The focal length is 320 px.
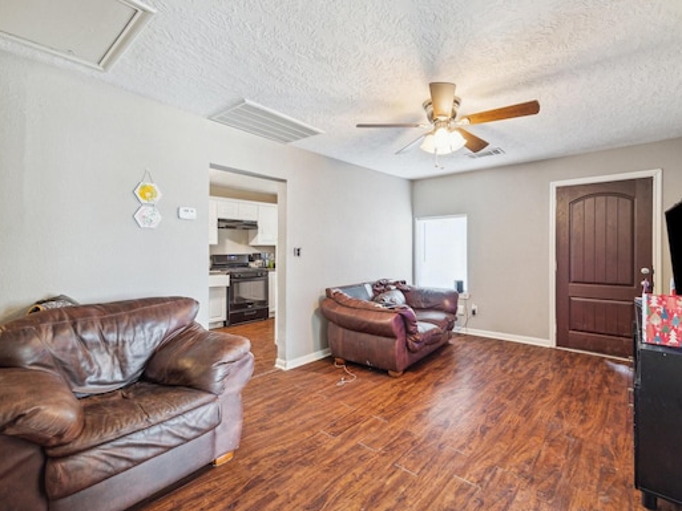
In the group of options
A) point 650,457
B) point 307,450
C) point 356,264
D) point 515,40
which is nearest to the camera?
point 650,457

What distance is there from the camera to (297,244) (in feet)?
12.4

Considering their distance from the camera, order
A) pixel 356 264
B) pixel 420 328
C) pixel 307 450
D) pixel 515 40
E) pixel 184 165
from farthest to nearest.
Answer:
pixel 356 264, pixel 420 328, pixel 184 165, pixel 307 450, pixel 515 40

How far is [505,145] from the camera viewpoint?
3517 mm

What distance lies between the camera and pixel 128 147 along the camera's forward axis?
2.63 meters

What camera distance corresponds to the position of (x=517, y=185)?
169 inches

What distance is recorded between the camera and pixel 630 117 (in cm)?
271

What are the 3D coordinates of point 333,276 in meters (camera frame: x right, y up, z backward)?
(-0.07, -0.27, -4.19)

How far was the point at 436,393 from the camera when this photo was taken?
287 cm

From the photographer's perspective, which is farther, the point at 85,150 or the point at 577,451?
the point at 85,150

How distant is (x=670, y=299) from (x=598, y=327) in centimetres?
271

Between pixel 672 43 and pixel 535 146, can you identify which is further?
pixel 535 146

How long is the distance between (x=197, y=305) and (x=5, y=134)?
1538 millimetres

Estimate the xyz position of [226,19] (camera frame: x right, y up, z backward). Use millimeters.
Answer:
(-582, 1235, -1737)

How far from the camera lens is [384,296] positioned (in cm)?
413

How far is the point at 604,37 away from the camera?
170cm

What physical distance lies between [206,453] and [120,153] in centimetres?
220

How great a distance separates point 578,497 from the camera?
1.61 meters

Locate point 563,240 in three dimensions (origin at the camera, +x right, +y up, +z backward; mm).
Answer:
(2860, 188, -3915)

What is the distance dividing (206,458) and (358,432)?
973mm

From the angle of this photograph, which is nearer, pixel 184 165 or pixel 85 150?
pixel 85 150

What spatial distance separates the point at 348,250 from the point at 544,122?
2.63 meters

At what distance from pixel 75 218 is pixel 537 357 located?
460 centimetres
